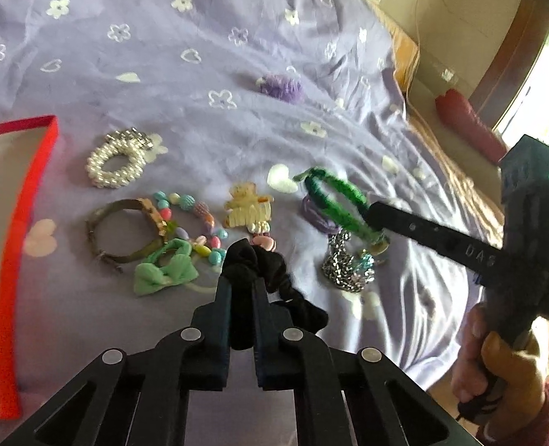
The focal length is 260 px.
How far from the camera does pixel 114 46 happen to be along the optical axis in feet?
0.968

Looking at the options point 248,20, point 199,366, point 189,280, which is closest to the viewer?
point 199,366

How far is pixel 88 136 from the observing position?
213 mm

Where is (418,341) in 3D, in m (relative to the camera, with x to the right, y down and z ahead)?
(0.159, 0.125, 0.223)

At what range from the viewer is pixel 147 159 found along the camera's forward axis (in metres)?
0.224

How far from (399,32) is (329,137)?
94.0cm

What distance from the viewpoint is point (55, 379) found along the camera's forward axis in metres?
0.091

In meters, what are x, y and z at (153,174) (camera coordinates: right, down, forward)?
(-0.112, -0.046, 0.218)

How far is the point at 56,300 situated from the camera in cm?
12.0

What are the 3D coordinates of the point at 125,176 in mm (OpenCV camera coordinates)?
(-132, -42, 199)

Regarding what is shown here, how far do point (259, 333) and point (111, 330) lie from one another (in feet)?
0.364

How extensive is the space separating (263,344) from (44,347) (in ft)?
0.483

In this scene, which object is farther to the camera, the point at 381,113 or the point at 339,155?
the point at 381,113

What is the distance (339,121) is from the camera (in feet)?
1.470

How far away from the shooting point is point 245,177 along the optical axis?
0.259m

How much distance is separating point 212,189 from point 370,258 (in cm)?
17.0

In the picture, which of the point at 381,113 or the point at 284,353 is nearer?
the point at 284,353

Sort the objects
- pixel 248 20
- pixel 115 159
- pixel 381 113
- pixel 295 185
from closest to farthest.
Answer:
pixel 115 159, pixel 295 185, pixel 248 20, pixel 381 113

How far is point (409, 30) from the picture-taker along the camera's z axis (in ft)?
2.798

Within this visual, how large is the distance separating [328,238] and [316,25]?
1.788ft

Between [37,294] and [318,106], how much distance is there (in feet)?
1.677

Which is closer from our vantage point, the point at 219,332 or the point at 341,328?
the point at 219,332

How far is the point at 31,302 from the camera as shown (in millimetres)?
109
